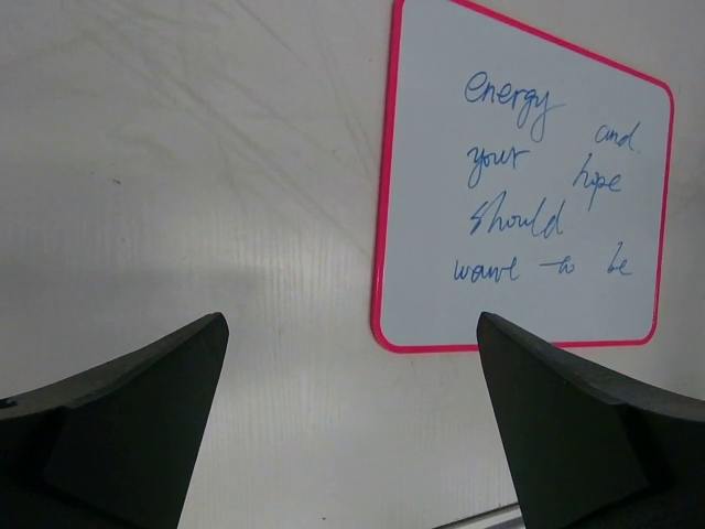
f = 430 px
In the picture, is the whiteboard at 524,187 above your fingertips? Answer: Yes
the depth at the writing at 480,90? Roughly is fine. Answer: Around 346 mm
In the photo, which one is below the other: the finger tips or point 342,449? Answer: Point 342,449
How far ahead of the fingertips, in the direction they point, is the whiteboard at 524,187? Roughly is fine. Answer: Around 210 mm
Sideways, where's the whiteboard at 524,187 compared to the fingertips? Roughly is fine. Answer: Right: 148 mm
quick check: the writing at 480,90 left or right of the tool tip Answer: Right
